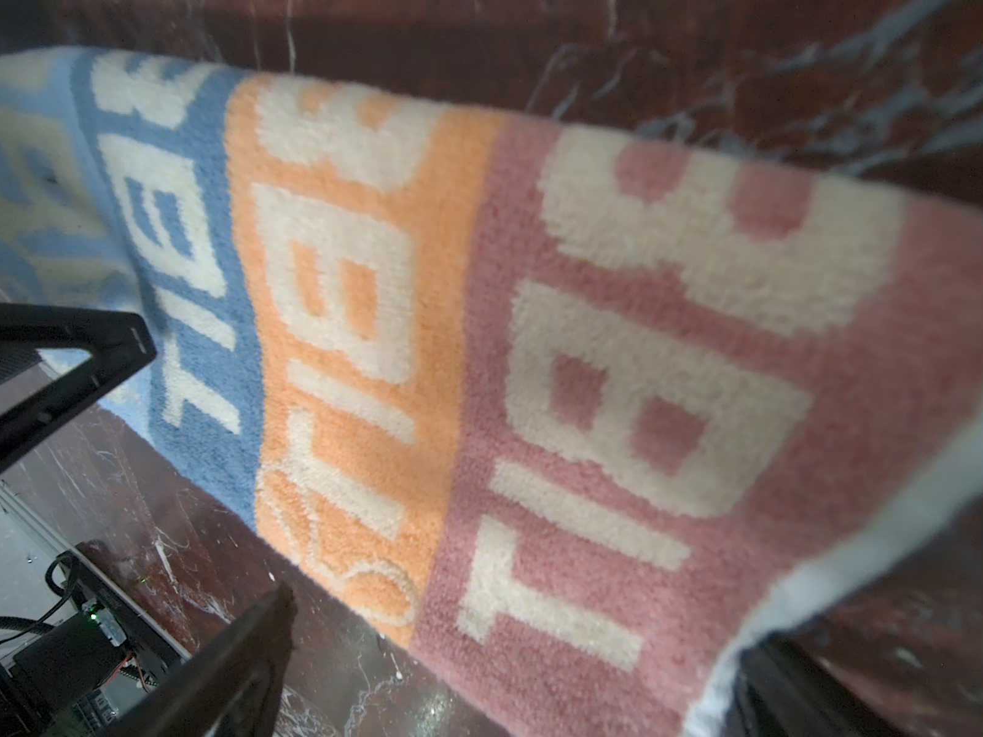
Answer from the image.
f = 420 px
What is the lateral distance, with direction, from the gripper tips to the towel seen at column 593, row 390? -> right: 20 millimetres
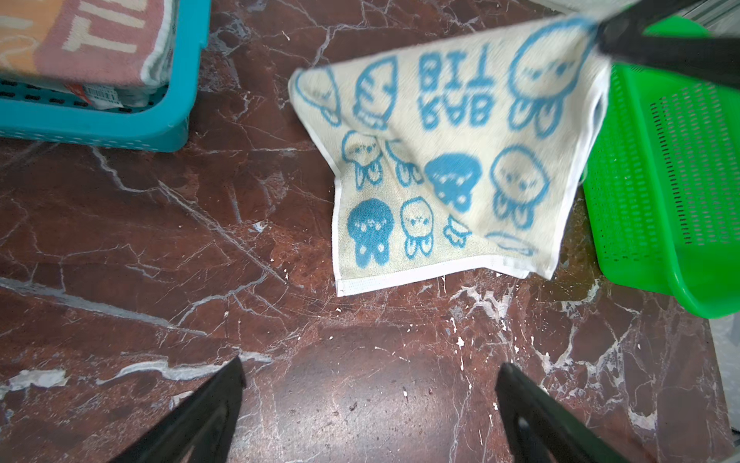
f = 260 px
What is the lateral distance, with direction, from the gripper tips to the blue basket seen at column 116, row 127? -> left: 132 millimetres
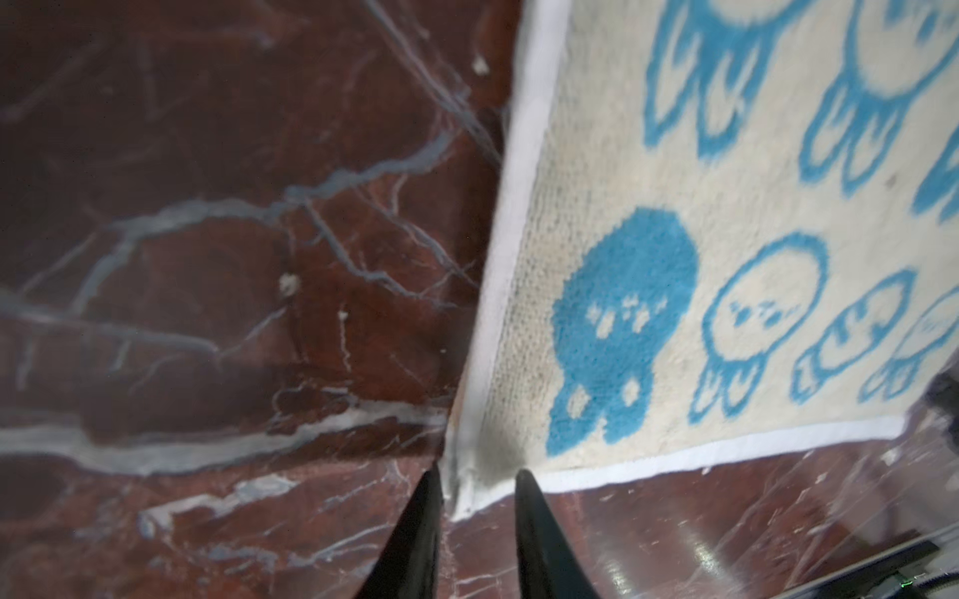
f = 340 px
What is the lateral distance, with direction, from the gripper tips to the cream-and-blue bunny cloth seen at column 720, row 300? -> right: 75 millimetres
